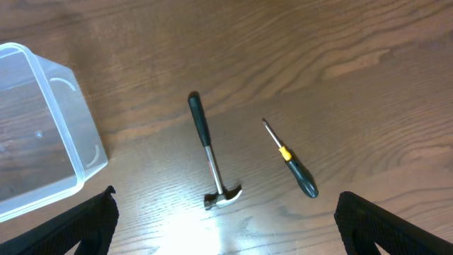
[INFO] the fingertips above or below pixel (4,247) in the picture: above
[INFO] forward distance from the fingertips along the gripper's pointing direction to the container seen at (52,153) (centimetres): 23.7
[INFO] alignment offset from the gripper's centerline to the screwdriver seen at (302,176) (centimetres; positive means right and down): [12.4, 15.5]
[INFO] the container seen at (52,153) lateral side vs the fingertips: left
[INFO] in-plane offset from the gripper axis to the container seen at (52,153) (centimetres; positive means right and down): [-27.4, 11.8]
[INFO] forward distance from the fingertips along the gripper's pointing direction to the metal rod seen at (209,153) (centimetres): 24.7
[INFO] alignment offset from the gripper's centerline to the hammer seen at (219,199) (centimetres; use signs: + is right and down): [-0.9, 19.1]
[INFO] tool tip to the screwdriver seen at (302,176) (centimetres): 30.6
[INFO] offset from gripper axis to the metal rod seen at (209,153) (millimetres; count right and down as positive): [-25, 122]
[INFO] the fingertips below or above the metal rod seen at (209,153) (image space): below
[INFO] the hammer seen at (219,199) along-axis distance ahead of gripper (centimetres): 21.8
